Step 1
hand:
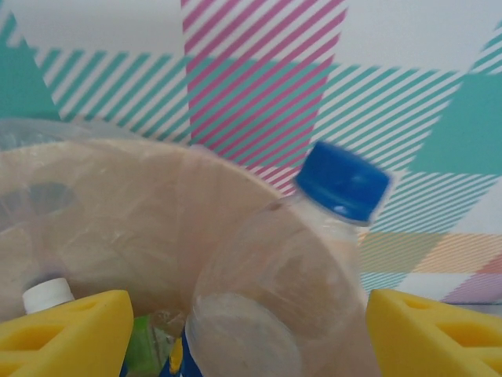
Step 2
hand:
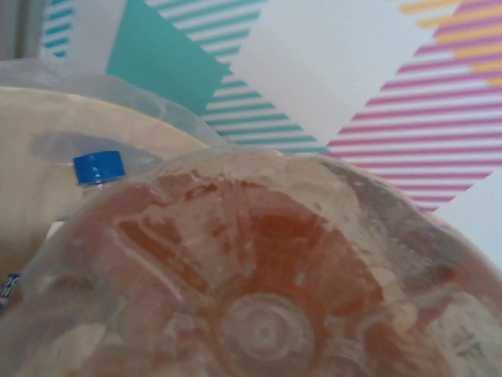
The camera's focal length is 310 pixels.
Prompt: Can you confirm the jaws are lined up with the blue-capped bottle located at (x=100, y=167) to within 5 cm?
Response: No

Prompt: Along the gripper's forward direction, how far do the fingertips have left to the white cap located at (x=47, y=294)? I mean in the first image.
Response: 9.8 cm

